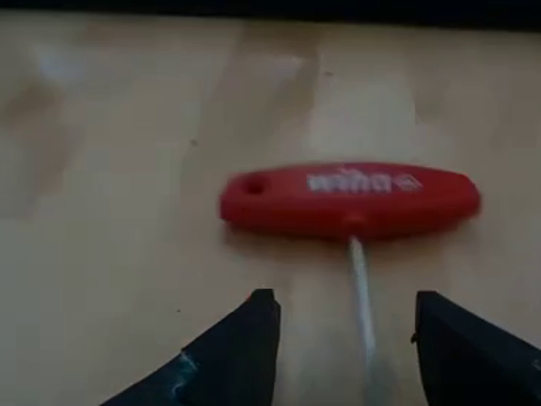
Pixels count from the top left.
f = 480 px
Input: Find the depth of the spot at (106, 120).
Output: 20.0 centimeters.
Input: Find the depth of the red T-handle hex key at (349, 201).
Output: 13.7 centimeters.
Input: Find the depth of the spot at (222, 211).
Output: 14.4 centimeters.
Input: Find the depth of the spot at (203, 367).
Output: 6.8 centimeters.
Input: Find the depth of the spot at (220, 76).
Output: 22.6 centimeters.
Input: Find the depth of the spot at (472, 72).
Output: 22.2 centimeters.
